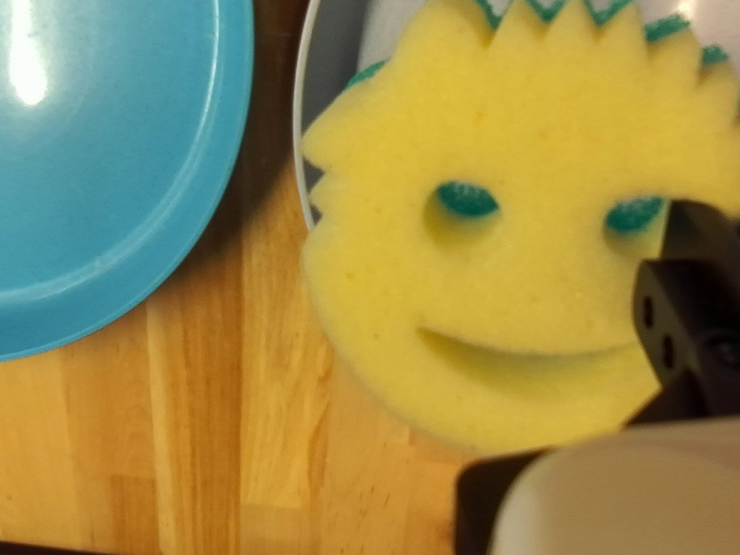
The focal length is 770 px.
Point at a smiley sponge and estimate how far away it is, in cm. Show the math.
Pixel: (510, 145)
Edges: (387, 405), (640, 17)
Size in pixels = √((640 - 387)² + (405 - 17)²) = 463 px
Real size ≈ 9.0 cm
Distance from the camera = focal length × real size / size in pixels = 770 × 9.0 / 463 = 15.0 cm
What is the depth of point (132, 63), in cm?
24.1
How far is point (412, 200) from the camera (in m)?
0.147
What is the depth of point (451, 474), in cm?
31.2
